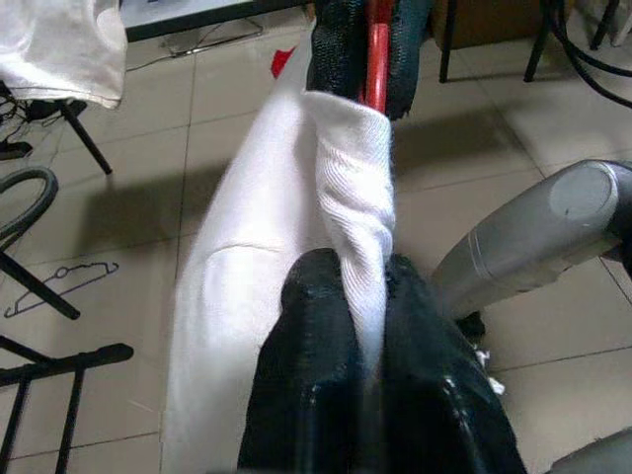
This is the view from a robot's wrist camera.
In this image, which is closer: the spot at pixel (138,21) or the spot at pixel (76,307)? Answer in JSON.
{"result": "spot at pixel (138,21)"}

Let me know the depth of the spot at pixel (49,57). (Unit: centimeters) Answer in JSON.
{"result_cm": 52.0}

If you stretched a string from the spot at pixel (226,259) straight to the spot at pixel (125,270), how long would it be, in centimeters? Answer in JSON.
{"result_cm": 117.4}

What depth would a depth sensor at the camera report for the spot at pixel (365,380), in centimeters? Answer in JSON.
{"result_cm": 6.5}

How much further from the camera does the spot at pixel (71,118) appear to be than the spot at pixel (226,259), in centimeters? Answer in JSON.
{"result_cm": 114.2}

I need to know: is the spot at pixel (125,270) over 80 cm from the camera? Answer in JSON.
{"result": true}

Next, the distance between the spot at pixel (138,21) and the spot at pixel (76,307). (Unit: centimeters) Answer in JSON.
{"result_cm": 85.4}

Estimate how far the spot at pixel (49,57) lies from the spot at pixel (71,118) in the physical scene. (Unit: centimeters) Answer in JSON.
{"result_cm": 86.4}

